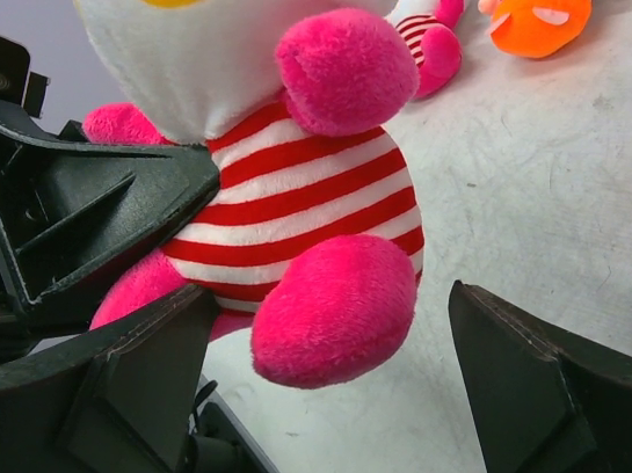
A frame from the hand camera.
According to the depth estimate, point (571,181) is 368 mm from the camera.
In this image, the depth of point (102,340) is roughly 95 mm.
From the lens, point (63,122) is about 604 mm away.
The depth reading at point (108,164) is 163 mm.
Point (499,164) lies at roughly 428 mm from the camera.
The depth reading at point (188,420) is 131 mm.
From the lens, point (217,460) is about 483 mm away.
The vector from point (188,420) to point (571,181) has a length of 356 mm.
